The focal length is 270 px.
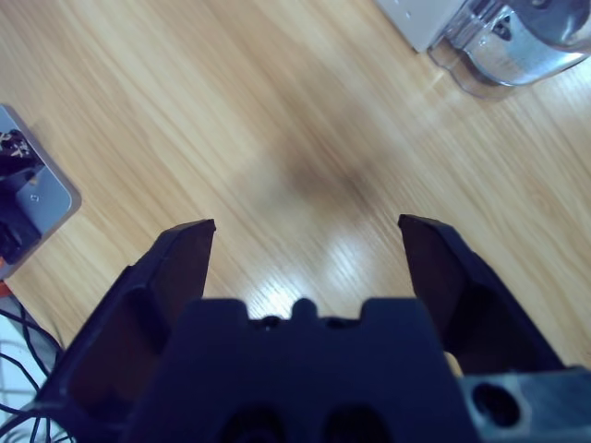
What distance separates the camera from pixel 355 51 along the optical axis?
0.202 metres

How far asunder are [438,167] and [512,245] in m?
0.086

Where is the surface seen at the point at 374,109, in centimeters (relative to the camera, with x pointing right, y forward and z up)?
(5.3, 20.6, 9.4)

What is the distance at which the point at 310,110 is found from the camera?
0.208m

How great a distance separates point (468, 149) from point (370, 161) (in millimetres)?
74

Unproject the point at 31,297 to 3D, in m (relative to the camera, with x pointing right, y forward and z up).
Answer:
(-0.238, 0.234, -0.055)

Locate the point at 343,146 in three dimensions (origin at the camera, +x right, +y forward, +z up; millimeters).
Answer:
(30, 210, 68)

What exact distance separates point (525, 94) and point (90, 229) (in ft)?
1.173

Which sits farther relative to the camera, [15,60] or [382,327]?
[15,60]

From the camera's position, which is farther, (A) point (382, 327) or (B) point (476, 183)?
(B) point (476, 183)

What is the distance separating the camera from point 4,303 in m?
0.244

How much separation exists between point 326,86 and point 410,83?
0.062 meters

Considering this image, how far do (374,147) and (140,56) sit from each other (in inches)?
7.57

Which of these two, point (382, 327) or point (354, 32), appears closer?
point (382, 327)

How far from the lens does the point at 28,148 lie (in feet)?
0.673

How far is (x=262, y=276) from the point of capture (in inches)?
8.83

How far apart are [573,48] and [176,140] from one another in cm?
25.1

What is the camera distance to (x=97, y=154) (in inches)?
8.57

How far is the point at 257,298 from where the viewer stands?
8.93 inches

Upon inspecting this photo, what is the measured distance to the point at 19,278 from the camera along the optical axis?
9.14 inches

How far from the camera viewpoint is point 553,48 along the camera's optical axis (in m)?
0.134
